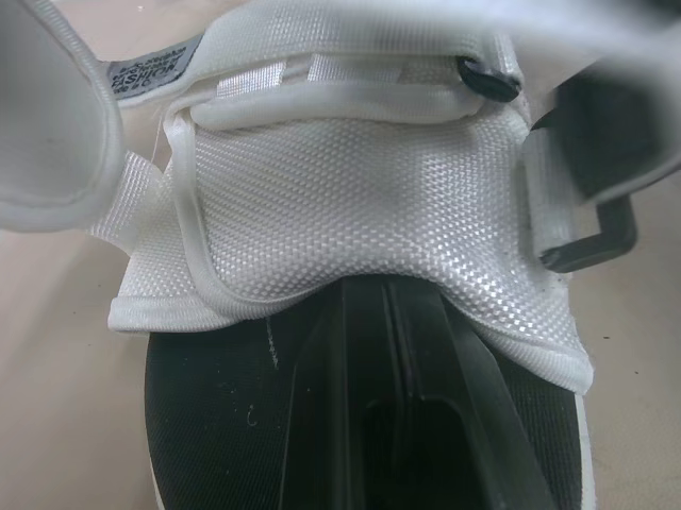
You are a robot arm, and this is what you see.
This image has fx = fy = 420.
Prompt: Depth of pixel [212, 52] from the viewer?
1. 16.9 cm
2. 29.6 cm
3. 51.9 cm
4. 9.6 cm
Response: 4

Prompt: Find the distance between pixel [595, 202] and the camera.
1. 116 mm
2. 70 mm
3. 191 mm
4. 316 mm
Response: 2

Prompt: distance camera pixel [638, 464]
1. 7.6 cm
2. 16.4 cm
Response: 1

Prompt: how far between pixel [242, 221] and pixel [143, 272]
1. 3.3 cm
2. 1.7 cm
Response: 1

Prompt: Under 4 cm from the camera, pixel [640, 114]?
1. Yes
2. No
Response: 2

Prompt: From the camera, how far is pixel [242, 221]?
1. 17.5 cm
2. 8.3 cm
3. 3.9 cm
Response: 2

